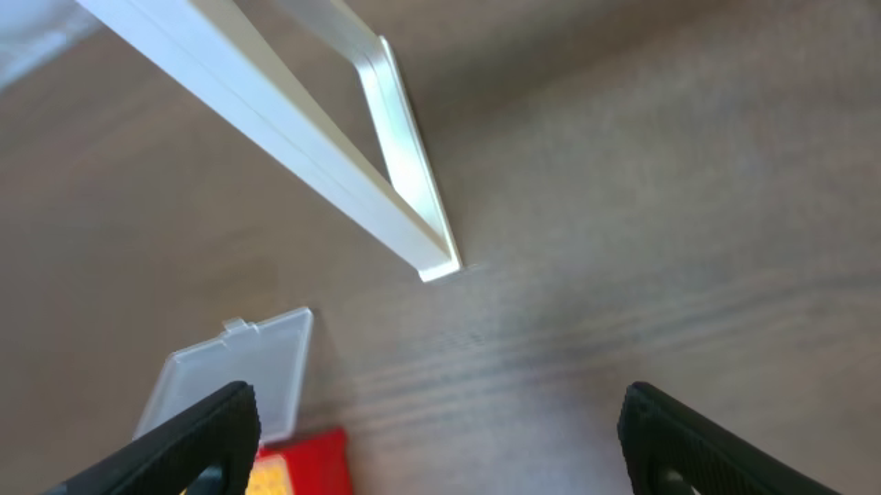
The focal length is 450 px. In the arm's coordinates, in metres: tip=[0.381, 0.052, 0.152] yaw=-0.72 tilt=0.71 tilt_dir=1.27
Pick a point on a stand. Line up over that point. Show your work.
Stand: pixel (393, 164)
Spot straight below the gripper: (537, 347)
Gap right in the image ≈ -0.088 m
Gap up in the image ≈ 0.113 m
Image right, in the arm's axes = (cos(yaw), sin(yaw)) = (cos(-0.72), sin(-0.72)) = (0.752, -0.659)
Image up, in the arm's axes = (-sin(yaw), cos(yaw)) = (0.659, 0.752)
Move = gap right × image right + gap up × image up = -0.088 × (0.752, -0.659) + 0.113 × (0.659, 0.752) = (0.008, 0.143) m
Goal = tip + move = (0.381, 0.052) + (0.008, 0.143) = (0.389, 0.195) m
Distance to move = √(0.008² + 0.143²) = 0.143 m
Lined up already (within 0.02 m)? 0.143 ≥ 0.02, so no
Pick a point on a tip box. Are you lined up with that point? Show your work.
Tip box: pixel (299, 465)
Spot straight below the gripper: (537, 347)
Gap right in the image ≈ -0.121 m
Gap up in the image ≈ -0.066 m
Image right, in the arm's axes = (cos(yaw), sin(yaw)) = (cos(-0.72), sin(-0.72)) = (0.752, -0.659)
Image up, in the arm's axes = (-sin(yaw), cos(yaw)) = (0.659, 0.752)
Move = gap right × image right + gap up × image up = -0.121 × (0.752, -0.659) + (-0.066) × (0.659, 0.752) = (-0.134, 0.030) m
Goal = tip + move = (0.381, 0.052) + (-0.134, 0.030) = (0.247, 0.082) m
Distance to move = √((-0.134)² + 0.030²) = 0.137 m
Lined up (within 0.02 m)? 0.137 ≥ 0.02, so no
